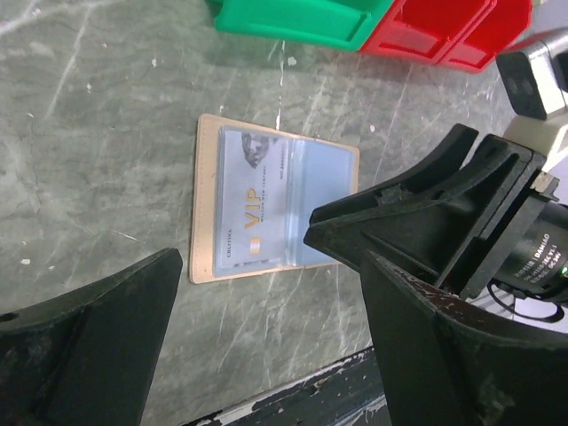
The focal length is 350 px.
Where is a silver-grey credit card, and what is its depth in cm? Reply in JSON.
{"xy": [251, 232], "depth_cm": 24.5}
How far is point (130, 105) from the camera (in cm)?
18.6
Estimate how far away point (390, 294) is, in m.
0.112
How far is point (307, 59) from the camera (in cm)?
26.6
